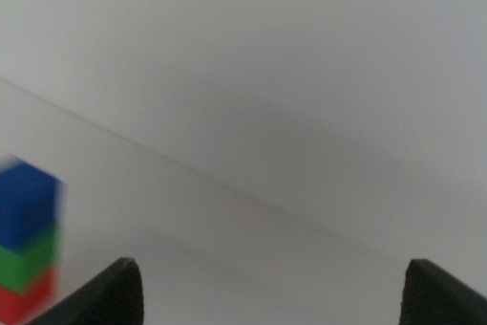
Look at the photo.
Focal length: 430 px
Where's the blue cube @ (11, 205) relative to the claw, left or right? That's left.
With 8 cm more along my pointing direction, would I still be short of the blue cube @ (11, 205)? yes
